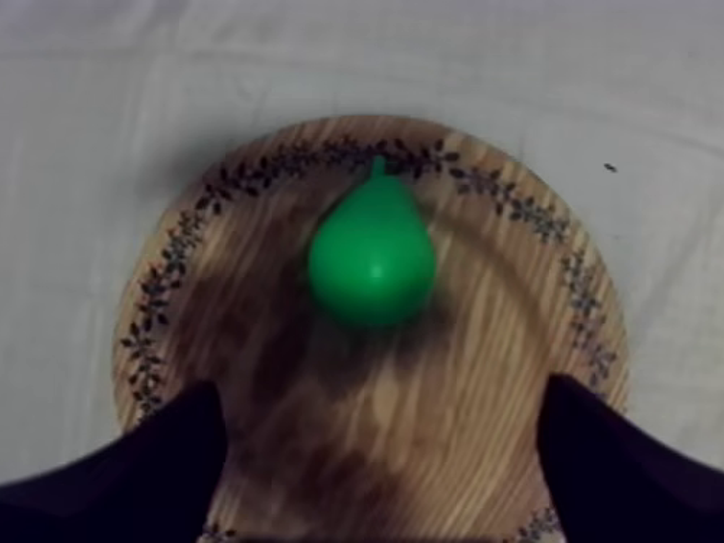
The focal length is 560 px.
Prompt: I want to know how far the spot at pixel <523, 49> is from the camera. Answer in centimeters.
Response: It's roughly 32.2 centimeters from the lens.

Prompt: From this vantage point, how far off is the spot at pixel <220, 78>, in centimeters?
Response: It's roughly 32.6 centimeters from the lens.

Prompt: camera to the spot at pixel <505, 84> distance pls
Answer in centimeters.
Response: Around 32.2 centimeters.

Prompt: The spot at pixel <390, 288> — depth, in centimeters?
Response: Close to 26.4 centimeters.

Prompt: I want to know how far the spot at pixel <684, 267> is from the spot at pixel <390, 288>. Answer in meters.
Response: 0.199 meters

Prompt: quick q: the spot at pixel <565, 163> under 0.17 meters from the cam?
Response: No.

